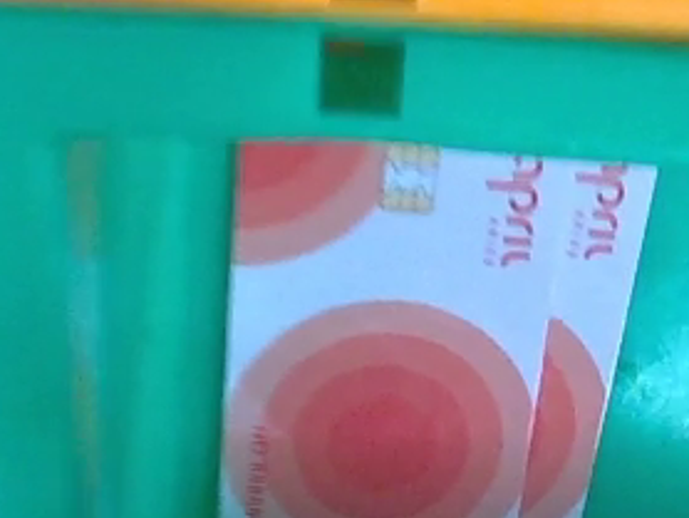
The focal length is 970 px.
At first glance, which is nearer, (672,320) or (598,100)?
(598,100)

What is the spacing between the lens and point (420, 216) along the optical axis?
163mm

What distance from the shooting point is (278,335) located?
0.168m

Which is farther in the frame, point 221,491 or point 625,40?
point 221,491

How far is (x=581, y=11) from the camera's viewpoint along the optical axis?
0.081 meters

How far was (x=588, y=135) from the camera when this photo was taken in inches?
3.39

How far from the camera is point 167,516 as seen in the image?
0.173 meters

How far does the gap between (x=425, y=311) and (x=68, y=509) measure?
85 mm

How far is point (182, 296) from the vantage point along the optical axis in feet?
0.543

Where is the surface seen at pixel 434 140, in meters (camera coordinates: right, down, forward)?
(0.008, -0.011, 0.086)

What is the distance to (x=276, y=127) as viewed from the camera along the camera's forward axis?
0.086m

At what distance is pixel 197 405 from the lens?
0.565 feet

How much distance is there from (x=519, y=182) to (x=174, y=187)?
0.057m

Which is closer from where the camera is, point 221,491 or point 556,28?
point 556,28

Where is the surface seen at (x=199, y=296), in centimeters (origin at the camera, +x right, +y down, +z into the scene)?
(-2.4, 0.6, 16.7)

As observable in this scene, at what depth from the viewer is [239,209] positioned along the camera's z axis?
0.162m

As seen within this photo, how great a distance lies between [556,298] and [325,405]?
1.76 inches

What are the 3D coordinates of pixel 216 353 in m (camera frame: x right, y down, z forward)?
(-0.022, 0.016, 0.170)

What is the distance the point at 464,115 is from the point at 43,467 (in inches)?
2.05
